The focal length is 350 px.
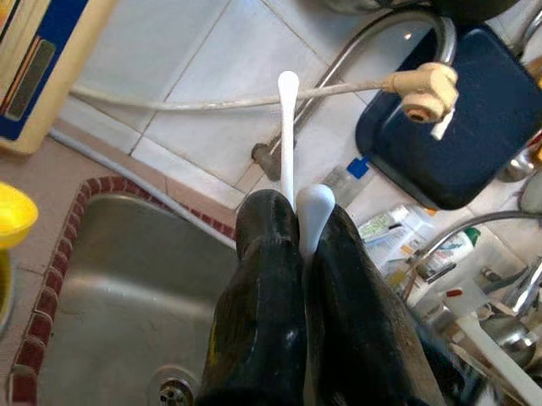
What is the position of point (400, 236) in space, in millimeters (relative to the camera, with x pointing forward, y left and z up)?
(644, -239, -64)

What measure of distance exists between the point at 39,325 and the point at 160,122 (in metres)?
0.318

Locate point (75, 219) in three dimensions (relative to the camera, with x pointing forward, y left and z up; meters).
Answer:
(0.307, 0.178, -0.016)

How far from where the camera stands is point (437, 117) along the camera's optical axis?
359mm

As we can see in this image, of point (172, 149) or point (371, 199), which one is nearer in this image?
point (172, 149)

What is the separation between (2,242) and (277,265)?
18.1 cm

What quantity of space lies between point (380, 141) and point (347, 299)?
511 mm

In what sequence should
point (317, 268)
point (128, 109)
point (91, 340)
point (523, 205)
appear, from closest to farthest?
1. point (317, 268)
2. point (91, 340)
3. point (128, 109)
4. point (523, 205)

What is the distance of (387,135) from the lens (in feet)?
1.742

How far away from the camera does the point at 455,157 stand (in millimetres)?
563

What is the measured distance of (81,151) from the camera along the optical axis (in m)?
0.389

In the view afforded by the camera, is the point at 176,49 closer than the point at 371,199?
Yes

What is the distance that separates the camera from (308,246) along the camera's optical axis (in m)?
0.079

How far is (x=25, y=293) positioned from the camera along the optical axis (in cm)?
21.9

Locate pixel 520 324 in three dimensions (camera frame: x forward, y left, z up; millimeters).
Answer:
(779, -568, -281)

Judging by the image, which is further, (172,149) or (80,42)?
(172,149)

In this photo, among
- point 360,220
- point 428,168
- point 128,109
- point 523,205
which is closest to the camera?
point 128,109

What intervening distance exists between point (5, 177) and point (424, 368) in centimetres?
34.5

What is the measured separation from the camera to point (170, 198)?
1.470 feet

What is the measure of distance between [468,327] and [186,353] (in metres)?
0.670

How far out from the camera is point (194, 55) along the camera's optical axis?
440 millimetres

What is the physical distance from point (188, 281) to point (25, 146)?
0.293m

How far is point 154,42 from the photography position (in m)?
0.417
